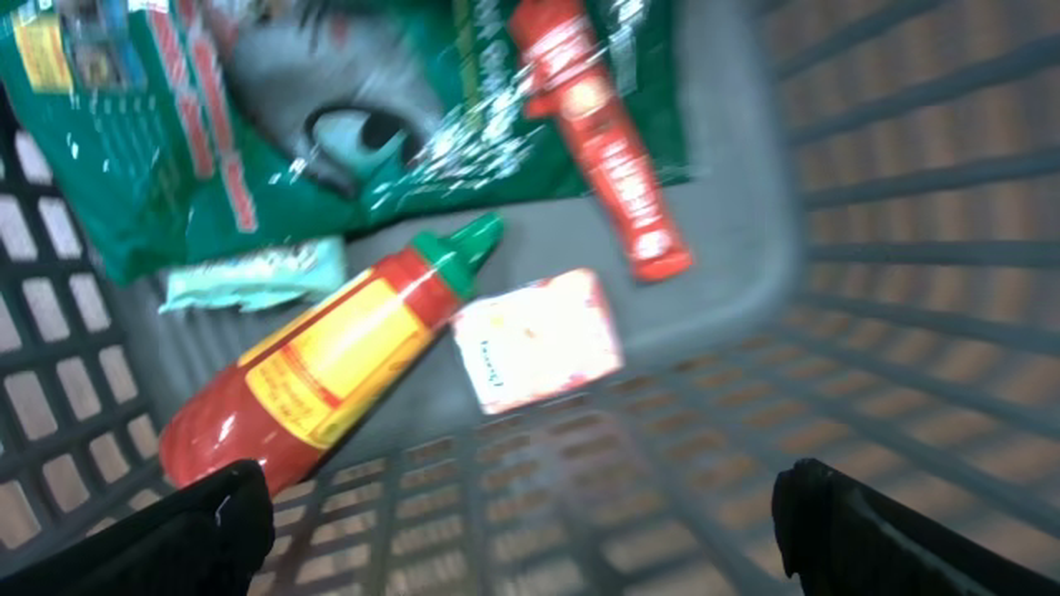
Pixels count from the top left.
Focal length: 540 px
width of the yellow label located at (x=318, y=381)?
A) 0.041 m
B) 0.028 m

A

Let me know the depth of the sauce bottle located at (x=282, y=404).
A) 0.226 m
B) 0.151 m

A

Find the depth of the green lid.
A) 0.251 m
B) 0.400 m

A

